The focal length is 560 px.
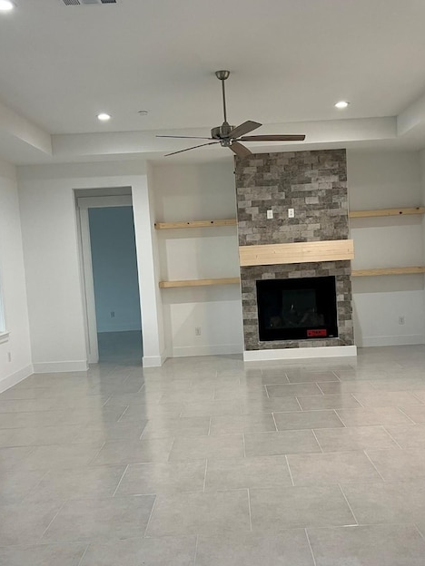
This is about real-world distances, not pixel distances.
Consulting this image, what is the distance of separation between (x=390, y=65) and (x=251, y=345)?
396 centimetres

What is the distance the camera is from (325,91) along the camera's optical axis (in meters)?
5.52

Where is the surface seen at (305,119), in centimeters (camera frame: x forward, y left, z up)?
(670, -111, 196)

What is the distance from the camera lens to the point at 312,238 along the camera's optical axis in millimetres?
7434

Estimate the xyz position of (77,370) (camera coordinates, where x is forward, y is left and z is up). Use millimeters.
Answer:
(7573, 1796, -1169)

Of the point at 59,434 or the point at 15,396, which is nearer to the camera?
the point at 59,434

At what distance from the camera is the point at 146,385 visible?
21.0 ft

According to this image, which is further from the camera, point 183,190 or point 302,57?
point 183,190

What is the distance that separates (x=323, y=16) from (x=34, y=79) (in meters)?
2.45

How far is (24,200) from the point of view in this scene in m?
7.52

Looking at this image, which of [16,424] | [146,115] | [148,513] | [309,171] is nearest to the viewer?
[148,513]

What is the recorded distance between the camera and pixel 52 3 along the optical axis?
3337 mm

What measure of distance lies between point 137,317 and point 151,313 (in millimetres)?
3678

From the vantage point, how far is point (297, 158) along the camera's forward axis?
24.3ft

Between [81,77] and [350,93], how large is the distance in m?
2.66

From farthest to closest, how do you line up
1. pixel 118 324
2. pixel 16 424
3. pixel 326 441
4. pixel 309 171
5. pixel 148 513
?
pixel 118 324, pixel 309 171, pixel 16 424, pixel 326 441, pixel 148 513

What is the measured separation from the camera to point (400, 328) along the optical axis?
314 inches

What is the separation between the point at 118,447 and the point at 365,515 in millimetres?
2037

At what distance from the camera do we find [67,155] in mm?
6989

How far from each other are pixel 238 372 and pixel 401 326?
2706mm

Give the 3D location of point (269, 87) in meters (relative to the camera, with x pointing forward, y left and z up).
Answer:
(5.30, -0.54, 1.85)

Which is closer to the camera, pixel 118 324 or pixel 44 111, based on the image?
pixel 44 111

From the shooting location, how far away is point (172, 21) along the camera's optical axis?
3.69m
